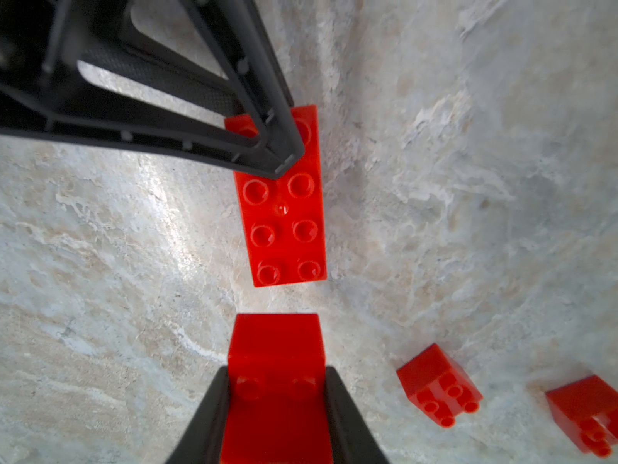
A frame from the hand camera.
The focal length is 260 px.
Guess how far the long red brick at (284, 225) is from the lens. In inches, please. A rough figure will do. It's about 4 inches away.
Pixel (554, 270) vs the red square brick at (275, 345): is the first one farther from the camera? Yes
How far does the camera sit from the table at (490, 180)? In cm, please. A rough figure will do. Maybe 14 centimeters.
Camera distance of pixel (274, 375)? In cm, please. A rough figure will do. Depth: 8 centimeters.
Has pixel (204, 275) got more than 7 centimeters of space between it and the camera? Yes
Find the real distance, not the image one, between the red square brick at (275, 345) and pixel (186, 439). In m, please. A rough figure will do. Around 0.03 meters, point to point.
